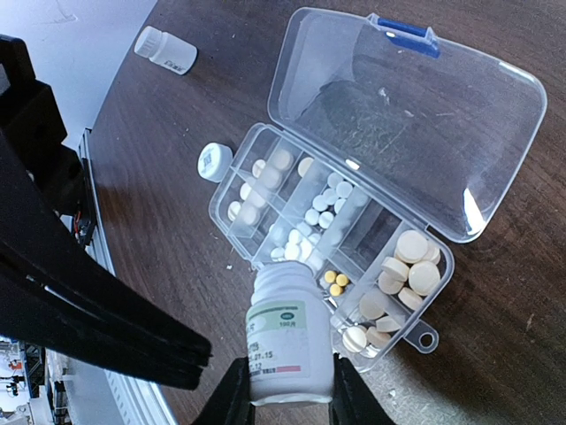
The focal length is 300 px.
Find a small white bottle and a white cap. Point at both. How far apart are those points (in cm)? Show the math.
Small white bottle: pixel (285, 331), depth: about 8.2 cm
White cap: pixel (216, 163), depth: about 19.4 cm
Difference across the image: about 8.1 cm
Depth difference = 19.4 - 8.2 = 11.2 cm
Total distance = sqrt(difference across the image^2 + depth difference^2) = sqrt(8.1^2 + 11.2^2) = 13.8 cm
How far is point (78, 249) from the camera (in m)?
0.050
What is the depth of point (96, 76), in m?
0.490
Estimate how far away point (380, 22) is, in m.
0.106
